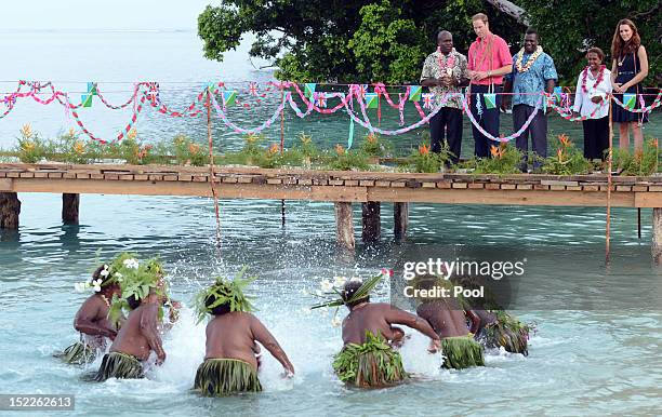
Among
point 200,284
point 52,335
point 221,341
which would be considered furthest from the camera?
point 200,284

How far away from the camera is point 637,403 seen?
36.6ft

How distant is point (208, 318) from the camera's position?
12.3 m

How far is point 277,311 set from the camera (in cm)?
1422

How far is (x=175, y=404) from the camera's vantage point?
10883 millimetres

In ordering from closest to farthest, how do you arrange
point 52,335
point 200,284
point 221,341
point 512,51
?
point 221,341
point 52,335
point 200,284
point 512,51

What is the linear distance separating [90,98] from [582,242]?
750 cm

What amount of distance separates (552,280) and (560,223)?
178 inches

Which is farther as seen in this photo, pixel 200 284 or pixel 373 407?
pixel 200 284

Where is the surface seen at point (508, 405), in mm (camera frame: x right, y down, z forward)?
(1551, 1720, 11016)

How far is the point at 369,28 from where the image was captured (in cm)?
3862

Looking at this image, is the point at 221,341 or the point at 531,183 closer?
the point at 221,341

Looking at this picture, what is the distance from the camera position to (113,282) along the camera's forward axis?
11.6 m

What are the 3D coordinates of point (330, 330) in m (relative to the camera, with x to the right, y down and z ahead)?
(-0.01, 1.27, 13.23)

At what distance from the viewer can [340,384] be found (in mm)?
11305

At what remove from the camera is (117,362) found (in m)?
11.1

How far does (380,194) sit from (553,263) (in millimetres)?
2504

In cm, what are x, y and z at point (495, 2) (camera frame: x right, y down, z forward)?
(471, -588, 3609)

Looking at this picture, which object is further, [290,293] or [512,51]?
[512,51]

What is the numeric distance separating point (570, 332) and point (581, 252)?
14.7 ft

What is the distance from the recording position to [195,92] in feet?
171

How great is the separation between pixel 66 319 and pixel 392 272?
14.5 feet

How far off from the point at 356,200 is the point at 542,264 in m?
2.63
